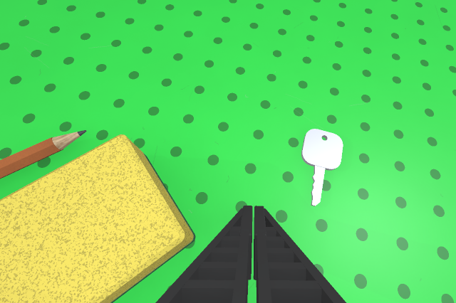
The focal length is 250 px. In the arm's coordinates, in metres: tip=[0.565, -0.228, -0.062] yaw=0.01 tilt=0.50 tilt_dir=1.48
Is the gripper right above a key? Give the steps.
Key: pixel (320, 157)
Where the gripper would land: (252, 224)
Offset right in the image ~ 0.044 m
Offset up in the image ~ 0.042 m
Image right, in the arm's axes = (cos(yaw), sin(yaw)) = (cos(0.01), sin(0.01)) = (1.000, 0.010)
Image up, in the arm's axes = (-sin(yaw), cos(yaw)) = (-0.010, 1.000)
Move = offset right * image right + offset up * image up = 0.044 * (1.000, 0.010) + 0.042 * (-0.010, 1.000) = (0.044, 0.042) m
Goal = tip + move = (0.565, -0.228) + (0.044, 0.042) = (0.609, -0.186) m
Length of the move = sqrt(0.044**2 + 0.042**2) = 0.061 m
Lined up (within 0.02 m)? 0.061 >= 0.02, so no
